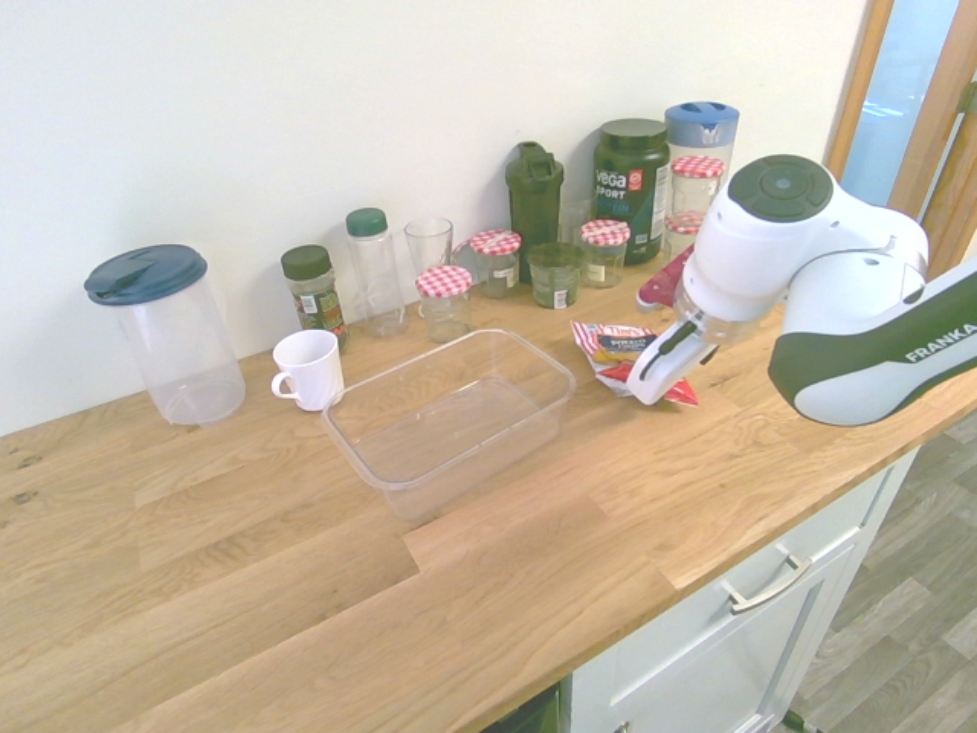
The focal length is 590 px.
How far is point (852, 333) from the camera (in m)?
0.406
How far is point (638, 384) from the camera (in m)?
0.599
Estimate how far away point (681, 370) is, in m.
0.608
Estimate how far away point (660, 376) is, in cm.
57.1
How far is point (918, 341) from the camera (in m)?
0.368
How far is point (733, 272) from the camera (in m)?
0.473
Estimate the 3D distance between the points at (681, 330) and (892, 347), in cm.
19.8
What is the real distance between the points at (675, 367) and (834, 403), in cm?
16.2
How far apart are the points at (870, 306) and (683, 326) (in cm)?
17.0
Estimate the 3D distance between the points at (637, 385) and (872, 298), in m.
0.228
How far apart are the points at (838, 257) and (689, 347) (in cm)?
15.7
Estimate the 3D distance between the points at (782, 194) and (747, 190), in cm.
2.4
